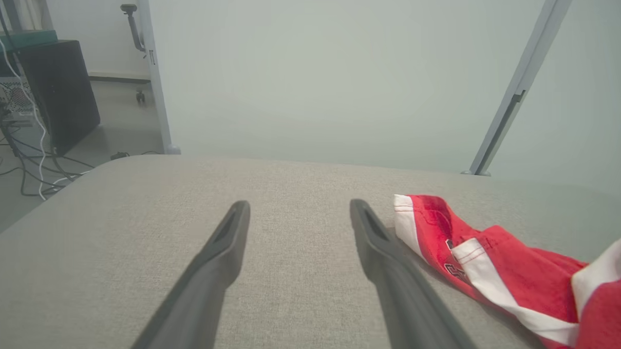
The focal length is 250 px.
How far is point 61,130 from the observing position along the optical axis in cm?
114.9

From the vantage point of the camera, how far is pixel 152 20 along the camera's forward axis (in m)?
0.620

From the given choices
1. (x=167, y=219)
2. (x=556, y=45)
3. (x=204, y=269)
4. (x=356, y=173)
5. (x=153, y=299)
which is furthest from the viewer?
(x=556, y=45)

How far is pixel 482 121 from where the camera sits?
76.3cm

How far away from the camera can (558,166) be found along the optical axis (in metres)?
0.846

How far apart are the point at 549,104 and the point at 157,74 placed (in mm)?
1119

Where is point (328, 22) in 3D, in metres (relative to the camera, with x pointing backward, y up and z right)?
(-0.635, 0.370, 0.044)

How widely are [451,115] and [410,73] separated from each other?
18.7 cm

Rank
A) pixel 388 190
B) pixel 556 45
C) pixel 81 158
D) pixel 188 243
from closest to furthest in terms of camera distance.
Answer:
pixel 188 243, pixel 388 190, pixel 556 45, pixel 81 158

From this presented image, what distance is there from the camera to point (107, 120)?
160.2cm

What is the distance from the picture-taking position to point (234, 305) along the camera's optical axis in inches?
8.16

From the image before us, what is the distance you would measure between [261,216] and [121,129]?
1644 millimetres

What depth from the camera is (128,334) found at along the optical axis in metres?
0.178

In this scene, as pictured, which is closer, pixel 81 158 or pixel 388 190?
pixel 388 190

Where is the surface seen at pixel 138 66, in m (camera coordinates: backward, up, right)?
(-2.427, 1.050, -1.675)

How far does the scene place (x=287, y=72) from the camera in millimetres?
688

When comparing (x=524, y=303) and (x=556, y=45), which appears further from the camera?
(x=556, y=45)

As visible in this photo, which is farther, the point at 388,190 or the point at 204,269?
the point at 388,190

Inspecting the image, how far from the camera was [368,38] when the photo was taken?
0.652 m

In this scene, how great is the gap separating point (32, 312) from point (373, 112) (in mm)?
756

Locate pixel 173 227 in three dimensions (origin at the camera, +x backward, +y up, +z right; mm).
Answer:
(-279, -60, -157)

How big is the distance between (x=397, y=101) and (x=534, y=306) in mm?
615

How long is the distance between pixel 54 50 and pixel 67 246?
1.411 metres
